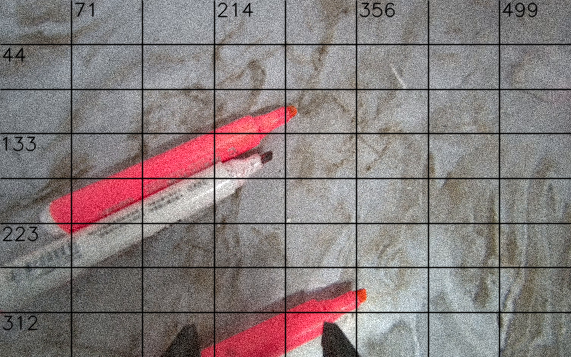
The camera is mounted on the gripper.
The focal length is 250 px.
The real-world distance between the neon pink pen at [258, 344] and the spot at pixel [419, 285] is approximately 3.9 inches.
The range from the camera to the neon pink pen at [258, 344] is 4.2 inches.
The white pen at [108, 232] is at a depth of 3.8 inches.
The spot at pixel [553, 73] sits 7.5 inches from the camera.
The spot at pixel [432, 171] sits 6.5 inches from the camera.
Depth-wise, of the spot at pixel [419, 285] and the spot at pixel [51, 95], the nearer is the spot at pixel [51, 95].
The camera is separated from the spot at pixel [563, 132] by 8.0 inches.
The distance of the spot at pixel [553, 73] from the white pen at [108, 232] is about 10.9 inches.
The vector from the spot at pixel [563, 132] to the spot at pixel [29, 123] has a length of 12.8 inches.
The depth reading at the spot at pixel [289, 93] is 5.8 inches.
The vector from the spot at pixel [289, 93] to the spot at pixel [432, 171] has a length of 3.8 inches.
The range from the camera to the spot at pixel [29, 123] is 4.3 inches.
